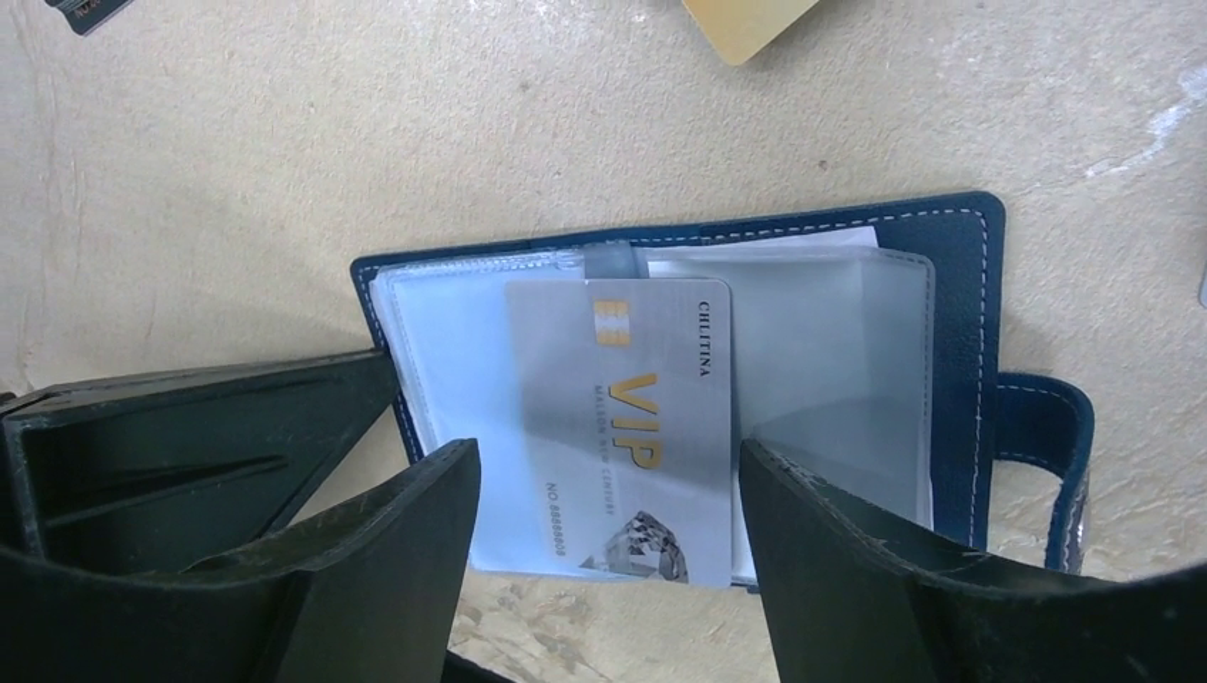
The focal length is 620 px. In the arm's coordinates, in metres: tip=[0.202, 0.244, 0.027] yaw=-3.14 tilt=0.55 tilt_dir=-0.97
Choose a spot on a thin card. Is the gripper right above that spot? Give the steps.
Thin card: at (618, 340)
Spot straight below the gripper: (620, 439)
Offset right in the image ~ -0.001 m
Offset up in the image ~ 0.026 m
Image right, in the arm's axes = (cos(yaw), sin(yaw)) = (cos(-3.14), sin(-3.14)) = (-1.000, -0.002)
Image up, in the arm's axes = (-sin(yaw), cos(yaw)) = (0.002, -1.000)
Move = offset right * image right + offset up * image up = -0.001 * (-1.000, -0.002) + 0.026 * (0.002, -1.000) = (0.001, -0.026) m
Goal = tip + move = (0.202, 0.244) + (0.001, -0.026) = (0.203, 0.218) m
Distance to move = sqrt(0.001**2 + (-0.026)**2) = 0.026 m
Lined up (within 0.02 m)? 0.026 >= 0.02, so no
